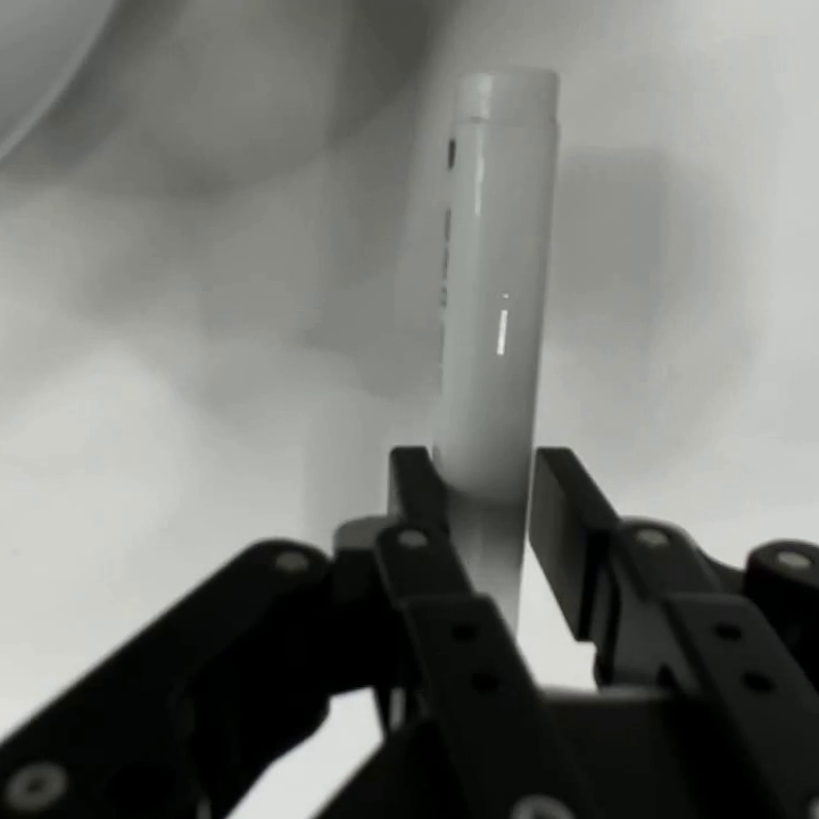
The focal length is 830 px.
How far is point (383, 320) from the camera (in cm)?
20.5
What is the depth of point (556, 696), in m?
0.10
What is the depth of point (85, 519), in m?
0.23
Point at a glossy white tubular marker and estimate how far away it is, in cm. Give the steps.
Position in the image: (506, 132)
Endpoints: (443, 342), (539, 348)
Apparent size = √((539 − 443)² + (348 − 342)²) = 96 px
True size ≈ 1.7 cm
Depth = focal length × true size / apparent size = 830 × 1.7 / 96 = 14.7 cm
